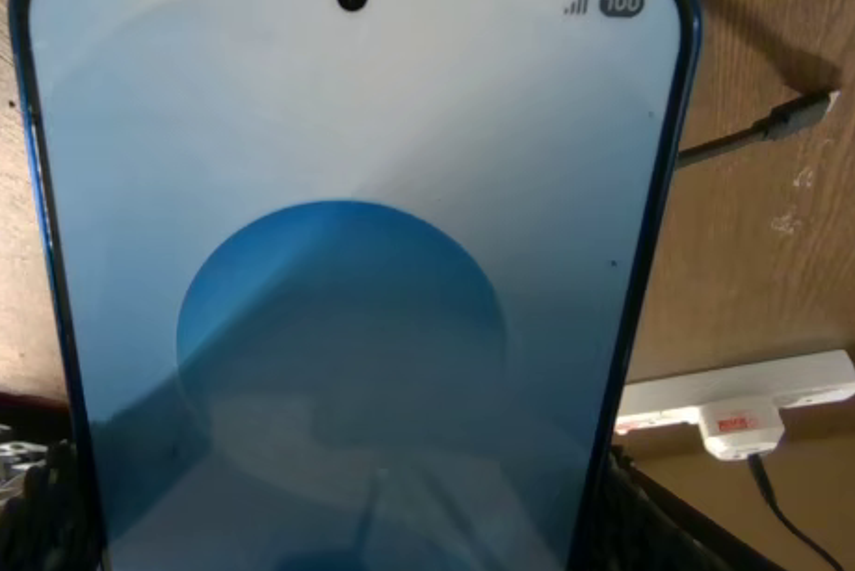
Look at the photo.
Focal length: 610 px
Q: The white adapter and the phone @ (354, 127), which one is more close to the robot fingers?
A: The phone, it's closer.
